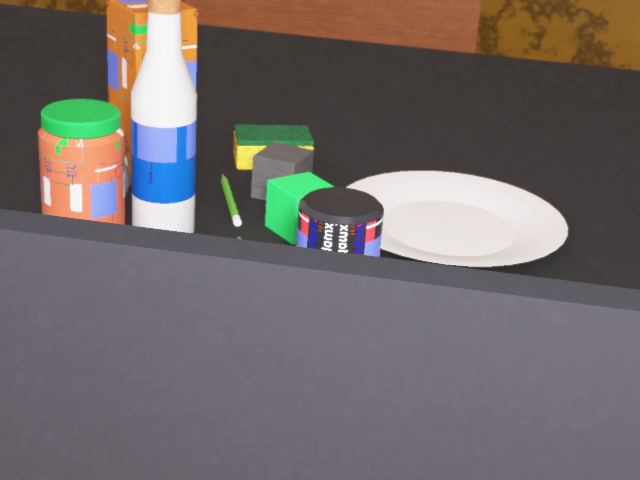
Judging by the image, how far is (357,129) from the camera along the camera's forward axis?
135.8 cm

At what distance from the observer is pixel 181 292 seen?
0.471m

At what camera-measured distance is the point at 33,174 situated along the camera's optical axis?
3.795 ft

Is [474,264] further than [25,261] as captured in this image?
Yes

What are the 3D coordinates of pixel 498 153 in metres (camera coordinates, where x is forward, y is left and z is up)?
(1.312, -0.216, 0.105)

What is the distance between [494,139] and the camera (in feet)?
4.456

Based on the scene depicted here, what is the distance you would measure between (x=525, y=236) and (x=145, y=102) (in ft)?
1.295

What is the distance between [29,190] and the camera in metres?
1.117

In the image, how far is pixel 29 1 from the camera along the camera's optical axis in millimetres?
3855

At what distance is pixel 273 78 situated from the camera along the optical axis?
1.532m

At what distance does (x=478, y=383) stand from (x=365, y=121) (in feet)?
3.104

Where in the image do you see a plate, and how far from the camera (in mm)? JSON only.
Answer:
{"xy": [463, 219], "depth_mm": 1114}

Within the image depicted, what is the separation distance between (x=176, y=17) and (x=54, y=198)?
19.2 centimetres

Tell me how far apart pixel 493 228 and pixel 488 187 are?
85 mm

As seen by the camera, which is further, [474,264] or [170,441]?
[474,264]

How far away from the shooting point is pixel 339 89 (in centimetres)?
150.6

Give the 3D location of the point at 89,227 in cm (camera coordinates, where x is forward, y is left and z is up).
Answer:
(47.9, 10.2, 0.6)

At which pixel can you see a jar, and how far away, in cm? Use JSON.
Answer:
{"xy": [82, 161], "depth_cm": 92.7}

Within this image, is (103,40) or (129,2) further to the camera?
(103,40)
